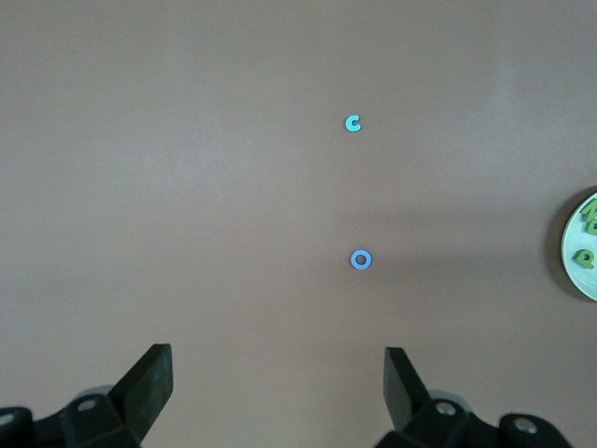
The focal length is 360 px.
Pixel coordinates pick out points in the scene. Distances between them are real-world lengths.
* **direct distance the spot at (89,91)–the spot at (451,311):** 27.8 inches.
* **depth at the spot at (36,271):** 24.6 inches.
* **estimated depth of the spot at (451,311):** 24.2 inches.
* **direct distance the spot at (102,182)–the spot at (36,271):** 7.8 inches.
* **the spot at (34,333)–the spot at (270,174) distance:** 20.0 inches.
* **depth reading for the spot at (270,174):** 23.4 inches.
